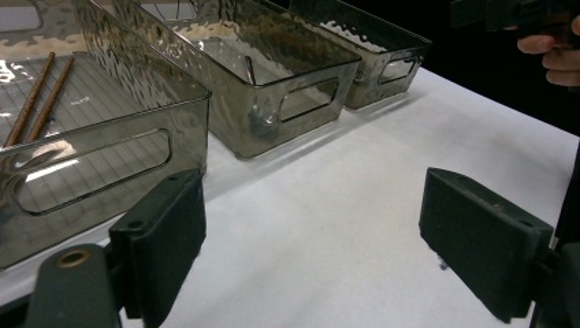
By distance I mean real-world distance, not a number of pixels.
* **the spot at pixel <387, 302> → the spot at pixel <564, 17> length:** 30.6 cm
* **nearer of the spot at pixel <443, 275> and the spot at pixel <564, 17>:** The spot at pixel <443, 275>
* **the spot at pixel <123, 89> depth value:** 31.3 cm
* **which nearer the spot at pixel <387, 302> vs the spot at pixel <0, 200>:** The spot at pixel <0, 200>
* **depth offset the spot at pixel <253, 43> relative to the spot at pixel <93, 200>:** 26.1 cm
